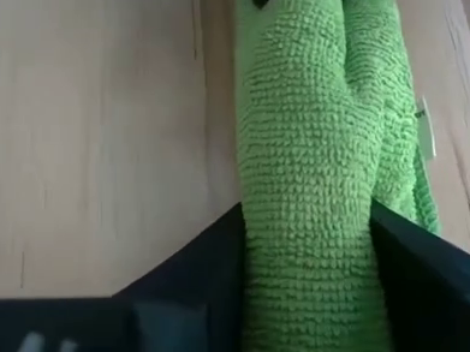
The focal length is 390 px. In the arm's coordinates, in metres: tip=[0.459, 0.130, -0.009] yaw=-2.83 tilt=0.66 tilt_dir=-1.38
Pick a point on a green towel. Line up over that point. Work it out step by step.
Green towel: pixel (328, 154)
Where the gripper would land: (306, 216)
Offset right in the picture ≈ -0.001 m
Offset up in the picture ≈ 0.010 m
Picture right, in the arm's axes = (cos(yaw), sin(yaw)) = (cos(-2.83), sin(-2.83)) = (-0.952, -0.307)
Picture up, in the arm's axes = (-sin(yaw), cos(yaw)) = (0.307, -0.952)
Move = offset right × picture right + offset up × picture up = -0.001 × (-0.952, -0.307) + 0.010 × (0.307, -0.952) = (0.004, -0.009) m
Goal = tip + move = (0.459, 0.130) + (0.004, -0.009) = (0.463, 0.121) m
Length of the move = √(0.004² + (-0.009)²) = 0.010 m
Lined up already (within 0.02 m)? 0.010 < 0.02, so yes
